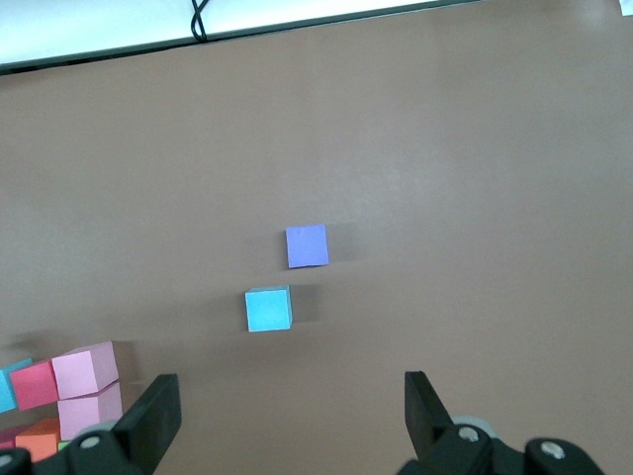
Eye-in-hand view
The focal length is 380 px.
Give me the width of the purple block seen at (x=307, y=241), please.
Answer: I'd say 2.3 in.
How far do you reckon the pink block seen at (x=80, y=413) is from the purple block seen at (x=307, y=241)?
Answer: Best guess: 16.5 in.
